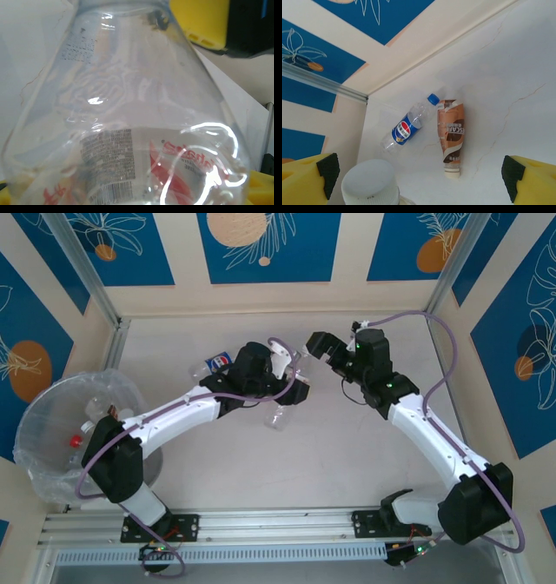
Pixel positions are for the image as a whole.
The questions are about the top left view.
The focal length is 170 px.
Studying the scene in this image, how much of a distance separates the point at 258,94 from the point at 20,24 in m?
0.699

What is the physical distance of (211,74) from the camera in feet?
1.680

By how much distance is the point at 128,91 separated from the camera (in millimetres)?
348

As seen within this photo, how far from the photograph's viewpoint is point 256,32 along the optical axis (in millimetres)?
116

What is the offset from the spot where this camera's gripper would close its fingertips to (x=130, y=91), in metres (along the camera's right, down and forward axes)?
(-0.016, -0.057, 0.256)

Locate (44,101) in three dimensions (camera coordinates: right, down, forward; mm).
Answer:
(-161, -2, 291)

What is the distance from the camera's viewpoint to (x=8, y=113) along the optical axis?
0.266 m

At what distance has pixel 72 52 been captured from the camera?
0.359 meters

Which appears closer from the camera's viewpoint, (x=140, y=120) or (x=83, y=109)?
(x=83, y=109)

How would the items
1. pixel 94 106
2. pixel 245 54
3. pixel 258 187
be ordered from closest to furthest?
1. pixel 258 187
2. pixel 245 54
3. pixel 94 106

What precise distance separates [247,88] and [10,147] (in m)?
0.657

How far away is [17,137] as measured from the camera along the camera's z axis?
251 millimetres

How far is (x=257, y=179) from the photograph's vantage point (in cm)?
6.4

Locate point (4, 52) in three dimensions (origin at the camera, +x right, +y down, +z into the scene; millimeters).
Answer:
(-249, -95, 312)

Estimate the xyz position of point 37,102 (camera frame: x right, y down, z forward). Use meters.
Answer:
(-0.172, -0.001, 0.288)

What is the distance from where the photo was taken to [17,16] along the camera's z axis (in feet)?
1.180

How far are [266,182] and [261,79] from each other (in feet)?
1.934

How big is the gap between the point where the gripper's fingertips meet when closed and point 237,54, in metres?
0.105

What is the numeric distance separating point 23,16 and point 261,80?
0.676m

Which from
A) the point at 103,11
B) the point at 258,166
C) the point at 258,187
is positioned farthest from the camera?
the point at 103,11

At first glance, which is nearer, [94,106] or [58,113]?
[58,113]

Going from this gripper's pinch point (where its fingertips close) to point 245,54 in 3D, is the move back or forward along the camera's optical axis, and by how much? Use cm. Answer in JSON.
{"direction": "forward", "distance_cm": 2.7}

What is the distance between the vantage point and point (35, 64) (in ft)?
1.057

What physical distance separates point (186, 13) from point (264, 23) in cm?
5.1

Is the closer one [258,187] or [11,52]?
[258,187]

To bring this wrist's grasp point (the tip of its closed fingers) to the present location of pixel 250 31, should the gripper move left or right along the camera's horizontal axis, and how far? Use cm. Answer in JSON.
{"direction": "right", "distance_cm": 7.8}
